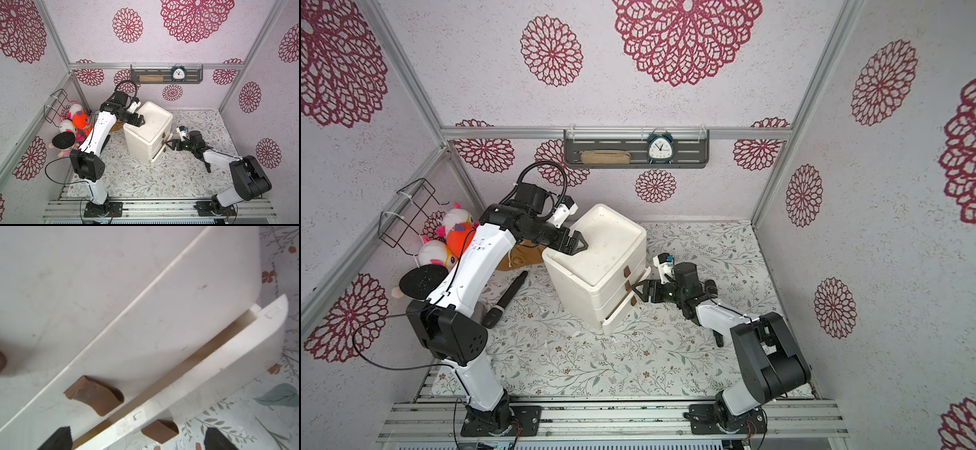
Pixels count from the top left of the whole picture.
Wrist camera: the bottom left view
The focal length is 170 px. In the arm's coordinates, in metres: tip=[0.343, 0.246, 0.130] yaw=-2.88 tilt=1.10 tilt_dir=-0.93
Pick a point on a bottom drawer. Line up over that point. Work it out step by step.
Bottom drawer: at (199, 374)
Spot straight below the gripper: (202, 441)
Offset right in the image ≈ 0.029 m
Offset up in the image ≈ 0.040 m
Image right, in the arm's axes = (cos(yaw), sin(yaw)) = (cos(-2.88), sin(-2.88)) = (-0.966, -0.259)
Image up, in the arm's axes = (-sin(yaw), cos(yaw)) = (0.259, -0.966)
Move = offset right × image right + offset up × image up = 0.029 × (-0.966, -0.259) + 0.040 × (0.259, -0.966) = (-0.018, -0.046) m
Target = tip + move = (0.343, 0.246) + (-0.018, -0.046) = (0.325, 0.200) m
Distance to move = √((-0.018)² + (-0.046)²) = 0.049 m
Lined up before moving (within 0.02 m)? 0.049 ≥ 0.02, so no
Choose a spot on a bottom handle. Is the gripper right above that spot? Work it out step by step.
Bottom handle: at (159, 431)
Spot straight below the gripper: (202, 441)
Offset right in the image ≈ -0.022 m
Offset up in the image ≈ 0.007 m
Image right, in the arm's axes = (cos(yaw), sin(yaw)) = (cos(-2.88), sin(-2.88)) = (-0.966, -0.259)
Image up, in the arm's axes = (-sin(yaw), cos(yaw)) = (0.259, -0.966)
Move = offset right × image right + offset up × image up = -0.022 × (-0.966, -0.259) + 0.007 × (0.259, -0.966) = (0.023, -0.001) m
Target = tip + move = (0.343, 0.246) + (0.023, -0.001) = (0.366, 0.245) m
Distance to move = √(0.023² + (-0.001)²) = 0.023 m
Lined up (within 0.02 m)? 0.023 ≥ 0.02, so no
